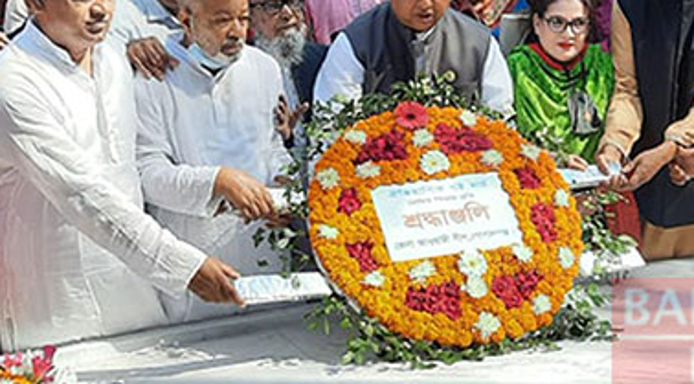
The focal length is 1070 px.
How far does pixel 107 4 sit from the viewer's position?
153 inches

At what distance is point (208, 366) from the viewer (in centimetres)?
430

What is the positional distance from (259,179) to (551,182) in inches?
47.8

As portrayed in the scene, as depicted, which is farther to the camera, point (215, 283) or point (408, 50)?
point (408, 50)

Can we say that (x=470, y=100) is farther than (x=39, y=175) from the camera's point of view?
Yes

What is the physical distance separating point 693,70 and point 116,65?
2.62m

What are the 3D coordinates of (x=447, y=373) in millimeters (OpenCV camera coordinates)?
(378, 684, 4077)

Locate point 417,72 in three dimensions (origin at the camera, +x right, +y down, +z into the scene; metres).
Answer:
(0.31, -0.52, 4.62)

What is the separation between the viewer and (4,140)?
3804 millimetres

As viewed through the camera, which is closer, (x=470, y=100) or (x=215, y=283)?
(x=215, y=283)

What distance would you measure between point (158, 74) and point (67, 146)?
61 cm

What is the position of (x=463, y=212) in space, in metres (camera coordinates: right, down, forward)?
(0.47, 0.08, 4.33)

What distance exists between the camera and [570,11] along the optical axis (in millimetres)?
4716

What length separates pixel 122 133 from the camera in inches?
163

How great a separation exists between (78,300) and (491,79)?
197cm

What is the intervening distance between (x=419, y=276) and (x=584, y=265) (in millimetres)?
810

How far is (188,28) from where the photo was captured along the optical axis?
4308mm

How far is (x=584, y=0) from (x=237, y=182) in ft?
6.02

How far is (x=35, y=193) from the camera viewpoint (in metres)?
4.00

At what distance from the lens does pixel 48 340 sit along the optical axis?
4.22 metres

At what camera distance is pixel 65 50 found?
3961 mm
